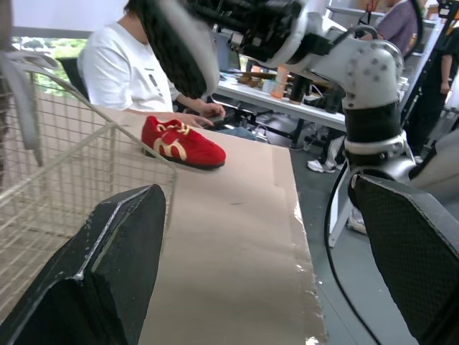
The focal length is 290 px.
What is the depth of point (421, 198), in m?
0.072
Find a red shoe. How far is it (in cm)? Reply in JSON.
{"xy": [173, 139], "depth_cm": 51.2}
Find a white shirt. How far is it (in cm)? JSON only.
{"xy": [123, 75], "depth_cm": 89.6}
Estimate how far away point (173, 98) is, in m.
1.059
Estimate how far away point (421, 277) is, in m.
0.067
